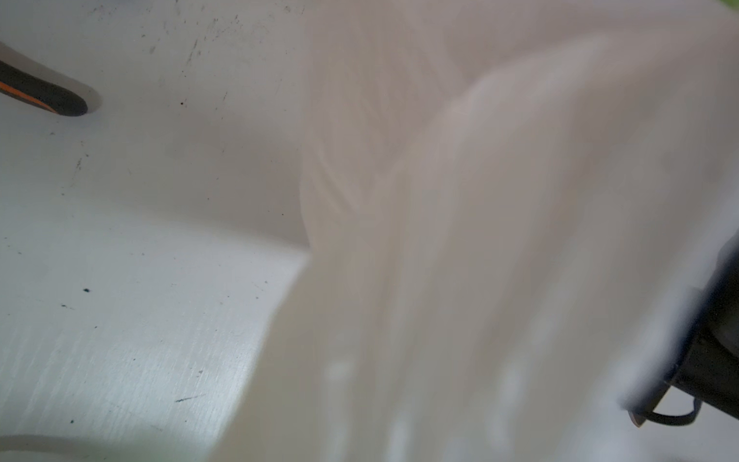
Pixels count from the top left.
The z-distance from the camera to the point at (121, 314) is 0.215 m.
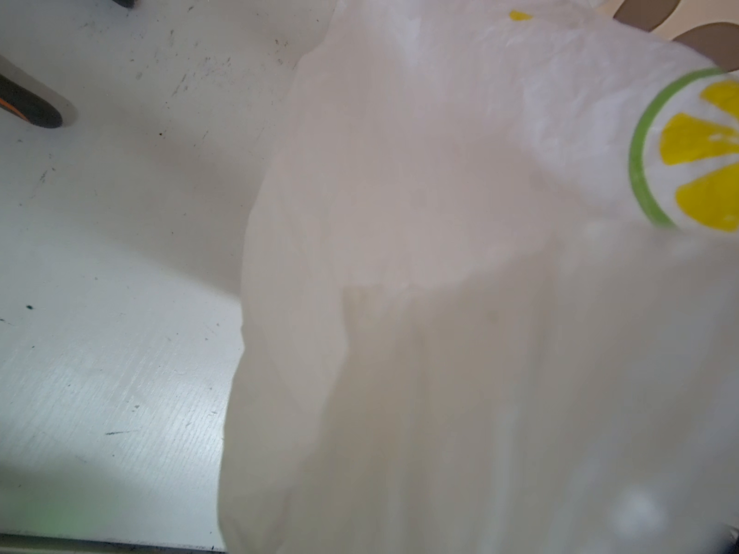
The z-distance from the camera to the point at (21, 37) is 0.165 m.
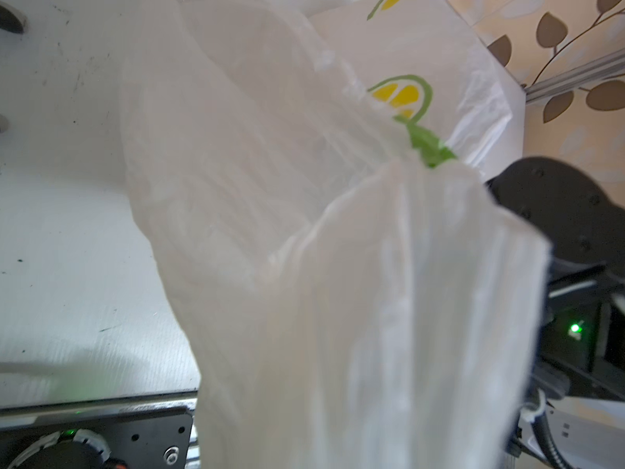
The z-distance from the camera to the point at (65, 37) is 0.236 m.
